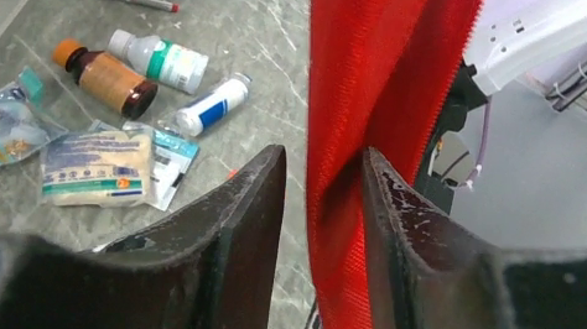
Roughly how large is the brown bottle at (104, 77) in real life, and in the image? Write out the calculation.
True span ≈ 10.4 cm
Endpoints: (57, 47), (149, 106)
Apparent span = √((149 − 57)² + (106 − 47)²) = 109 px
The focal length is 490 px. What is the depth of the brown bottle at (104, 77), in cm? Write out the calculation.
Distance = focal length × true span / apparent span = 490 × 10.4 / 109 = 46.8 cm
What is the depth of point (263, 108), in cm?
57.7
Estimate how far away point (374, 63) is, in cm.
11.5
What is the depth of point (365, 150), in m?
0.137
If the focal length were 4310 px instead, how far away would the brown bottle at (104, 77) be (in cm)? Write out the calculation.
Distance = focal length × true span / apparent span = 4310 × 10.4 / 109 = 411.2 cm
